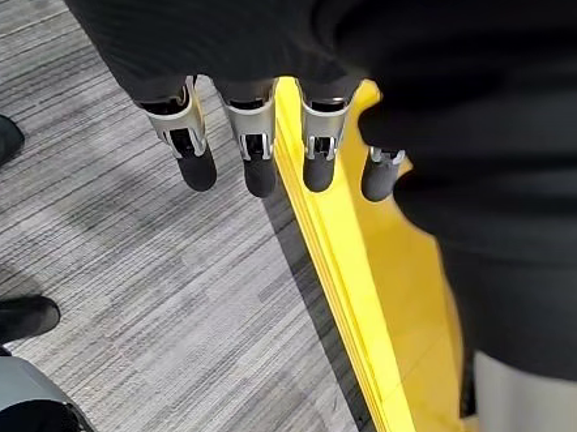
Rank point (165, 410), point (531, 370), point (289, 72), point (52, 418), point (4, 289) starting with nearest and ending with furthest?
point (531, 370)
point (289, 72)
point (52, 418)
point (4, 289)
point (165, 410)

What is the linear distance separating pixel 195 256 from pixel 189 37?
718 mm

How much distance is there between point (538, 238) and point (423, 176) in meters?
0.02

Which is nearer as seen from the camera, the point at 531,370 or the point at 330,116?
the point at 531,370

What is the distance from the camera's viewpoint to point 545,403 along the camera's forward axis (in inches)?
2.45

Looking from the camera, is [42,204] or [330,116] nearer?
[330,116]

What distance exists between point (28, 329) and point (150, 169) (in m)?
0.32

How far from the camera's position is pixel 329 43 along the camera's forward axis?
67 millimetres

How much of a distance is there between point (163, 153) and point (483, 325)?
713 millimetres

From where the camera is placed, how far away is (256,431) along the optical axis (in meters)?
0.90

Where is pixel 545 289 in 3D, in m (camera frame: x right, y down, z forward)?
(0.035, 0.010, 0.056)

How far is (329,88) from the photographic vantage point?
0.409 ft

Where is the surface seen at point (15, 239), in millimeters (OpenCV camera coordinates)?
(-403, 36, 598)

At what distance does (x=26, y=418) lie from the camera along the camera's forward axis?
0.31 metres

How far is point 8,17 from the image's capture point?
587 mm

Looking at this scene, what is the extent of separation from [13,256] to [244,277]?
0.40m

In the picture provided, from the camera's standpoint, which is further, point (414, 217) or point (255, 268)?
point (255, 268)

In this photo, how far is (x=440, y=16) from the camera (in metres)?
0.05

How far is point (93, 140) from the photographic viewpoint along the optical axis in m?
0.66

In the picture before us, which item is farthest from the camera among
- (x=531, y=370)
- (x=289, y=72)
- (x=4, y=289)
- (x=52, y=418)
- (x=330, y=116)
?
(x=4, y=289)

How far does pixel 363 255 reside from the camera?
781mm

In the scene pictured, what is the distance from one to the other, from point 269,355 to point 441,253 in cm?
89.4

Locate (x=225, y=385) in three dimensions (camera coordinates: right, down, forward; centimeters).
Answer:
(-13.6, 36.3, 83.1)
